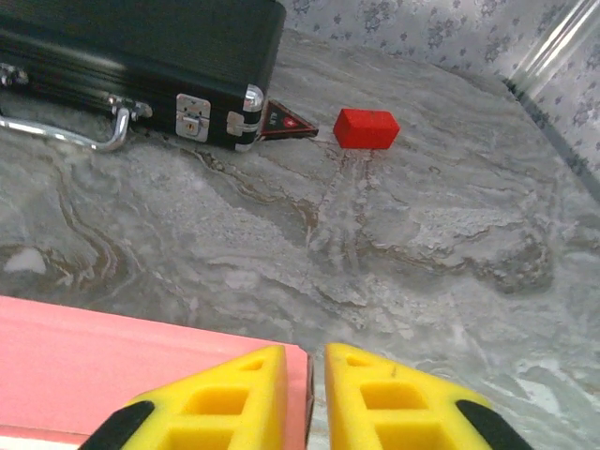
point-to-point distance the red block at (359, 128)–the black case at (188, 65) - 17.1 centimetres
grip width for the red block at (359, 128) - 4.0 centimetres
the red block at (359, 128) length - 6.9 centimetres
